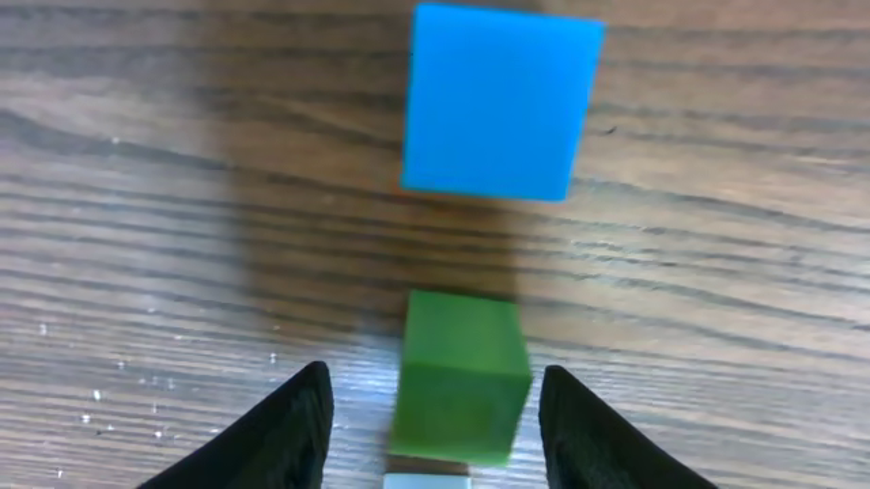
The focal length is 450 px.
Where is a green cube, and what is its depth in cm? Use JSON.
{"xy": [466, 372], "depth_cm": 8.5}
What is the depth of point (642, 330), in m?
0.111
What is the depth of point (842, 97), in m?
0.088
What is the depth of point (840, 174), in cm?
9.4
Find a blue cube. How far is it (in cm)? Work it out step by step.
Pixel: (503, 63)
Edge pixels: (409, 95), (585, 112)
Apparent size = √((585 − 409)² + (112 − 95)²) = 177 px
Physical size ≈ 2.6 cm
Depth = focal length × physical size ÷ apparent size = 450 × 2.6 ÷ 177 = 6.6 cm
